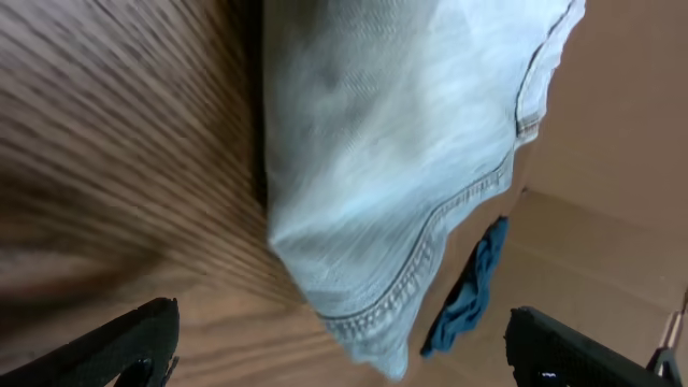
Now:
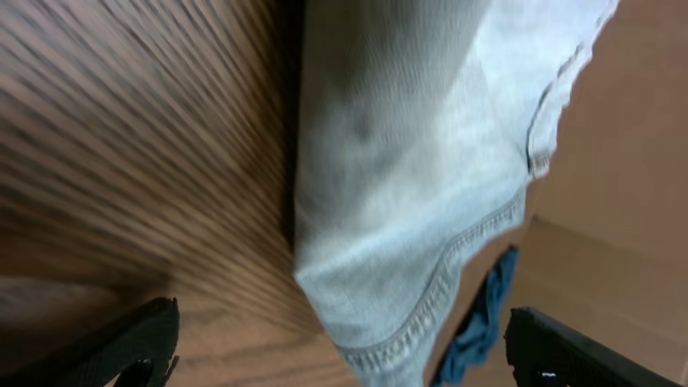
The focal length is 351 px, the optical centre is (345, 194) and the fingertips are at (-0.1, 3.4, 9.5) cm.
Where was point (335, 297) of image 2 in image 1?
[314, 264]
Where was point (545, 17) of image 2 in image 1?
out of view
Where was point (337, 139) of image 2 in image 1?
[302, 85]
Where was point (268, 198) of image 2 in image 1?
[237, 159]
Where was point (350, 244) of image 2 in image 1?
[327, 207]
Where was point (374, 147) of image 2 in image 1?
[344, 96]
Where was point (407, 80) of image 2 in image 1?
[376, 17]
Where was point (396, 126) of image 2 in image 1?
[367, 71]
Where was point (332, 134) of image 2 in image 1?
[297, 80]
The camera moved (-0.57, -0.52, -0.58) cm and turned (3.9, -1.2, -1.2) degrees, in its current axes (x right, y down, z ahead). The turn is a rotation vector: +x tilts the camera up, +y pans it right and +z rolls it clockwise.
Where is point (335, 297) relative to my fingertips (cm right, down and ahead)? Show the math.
In image 1: (314, 264)
Lens distortion: small
Without the rotation = (314, 264) rotated by (-3.9, 1.2, 1.2) degrees = (319, 288)
Disparity in x = 319 - 335 = -16 px
Pixels from centre = 319 - 345 = -26 px
Depth = (focal length * move right - pixels from centre * move ahead) / disparity = (351 * (-0.57) - (-26) * (-0.58)) / (-16) = (-200.07 - 15.08) / (-16) = -215.15 / (-16) = 13.4 cm
Right of the camera = (x - centre x) * depth / focal length = (335 - 345) * 13.4 / 351 = -0.4 cm
Down from the camera = (y - centre y) * depth / focal length = (297 - 194) * 13.4 / 351 = 3.9 cm
From the fingertips = (right, down, depth) - fingertips = (-0.4, 3.9, 13.4) - (-0.1, 3.4, 9.5) = (-0.3, 0.5, 3.9) cm
If I closed now, would that point be between the fingertips? no
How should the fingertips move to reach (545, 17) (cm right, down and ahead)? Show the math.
In image 1: out of view, so can't triangulate
Estimated depth ~ 16.6 cm
Right of the camera ~ 9.6 cm
Down from the camera ~ -8.5 cm
From the fingertips = (right, down, depth) - fingertips = (9.6, -8.5, 16.6) - (-0.1, 3.4, 9.5) = (9.7, -11.9, 7.1) cm
If I closed now, would that point be between the fingertips? no
